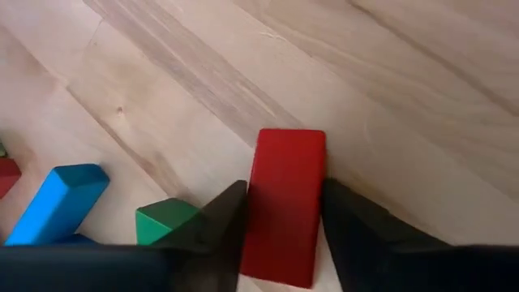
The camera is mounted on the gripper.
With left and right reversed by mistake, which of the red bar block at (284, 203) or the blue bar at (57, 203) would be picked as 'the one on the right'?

the blue bar

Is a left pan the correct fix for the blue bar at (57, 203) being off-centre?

yes

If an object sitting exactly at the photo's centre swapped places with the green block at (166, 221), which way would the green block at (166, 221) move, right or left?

right

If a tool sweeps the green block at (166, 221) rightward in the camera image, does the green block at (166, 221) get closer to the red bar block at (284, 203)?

yes

